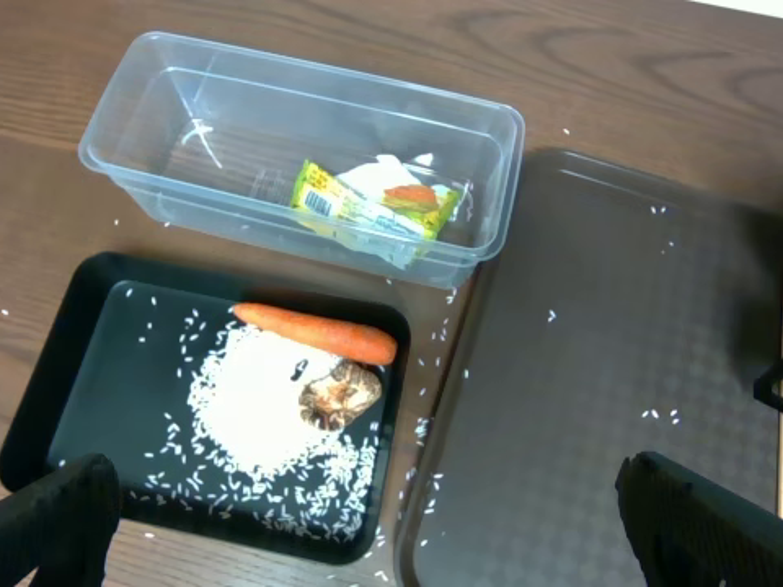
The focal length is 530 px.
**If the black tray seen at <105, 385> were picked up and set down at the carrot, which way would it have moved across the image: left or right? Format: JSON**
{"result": "right"}

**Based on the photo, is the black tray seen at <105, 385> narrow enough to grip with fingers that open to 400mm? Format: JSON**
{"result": true}

